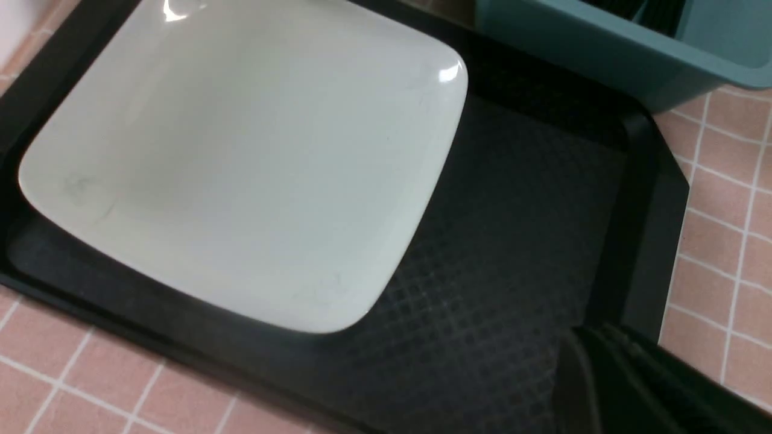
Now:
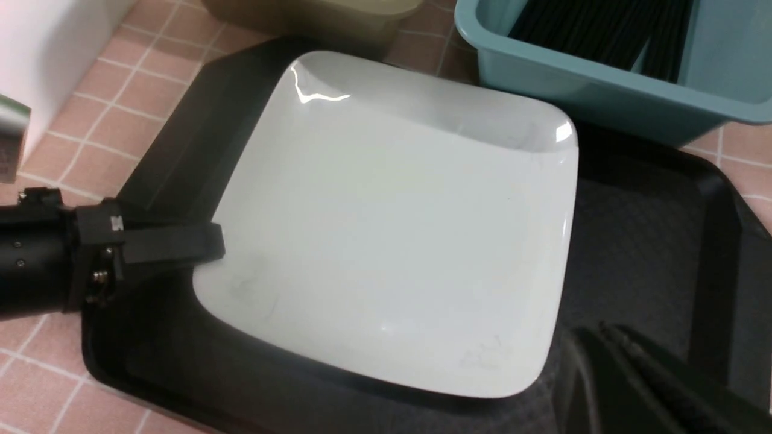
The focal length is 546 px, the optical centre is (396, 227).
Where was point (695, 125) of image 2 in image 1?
[685, 86]
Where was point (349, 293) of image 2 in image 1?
[314, 225]
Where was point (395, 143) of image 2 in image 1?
[376, 73]
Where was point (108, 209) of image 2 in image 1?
moved
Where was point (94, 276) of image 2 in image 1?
moved
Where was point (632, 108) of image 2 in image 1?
[625, 61]
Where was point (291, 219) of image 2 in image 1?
[258, 142]
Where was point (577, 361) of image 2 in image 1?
on the gripper
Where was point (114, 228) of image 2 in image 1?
moved
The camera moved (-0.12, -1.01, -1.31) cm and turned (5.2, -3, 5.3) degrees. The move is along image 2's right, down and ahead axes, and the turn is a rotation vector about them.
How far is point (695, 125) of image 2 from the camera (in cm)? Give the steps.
Match in image 1: (685, 86)
Lens distortion: small
Corrected for the turn = (685, 86) rotated by (-5.2, 3, -5.3) degrees = (704, 107)
Parallax in y = 107 − 125 = -18 px
Pixels from centre = 107 − 227 = -120 px
Depth = (focal length × move down − pixels from centre × move ahead) / parallax = (546 × (-1.01) − (-120) × (-1.31)) / (-18) = (-551.46 − 157.2) / (-18) = -708.66 / (-18) = 39.4 cm
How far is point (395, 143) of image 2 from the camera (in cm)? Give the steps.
Match in image 1: (376, 73)
Lens distortion: small
Corrected for the turn = (376, 73) rotated by (-5.2, 3, -5.3) degrees = (393, 127)
Parallax in y = 127 − 143 = -16 px
Pixels from centre = 127 − 227 = -100 px
Depth = (focal length × move down − pixels from centre × move ahead) / parallax = (546 × (-1.01) − (-100) × (-1.31)) / (-16) = (-551.46 − 131) / (-16) = -682.46 / (-16) = 42.7 cm
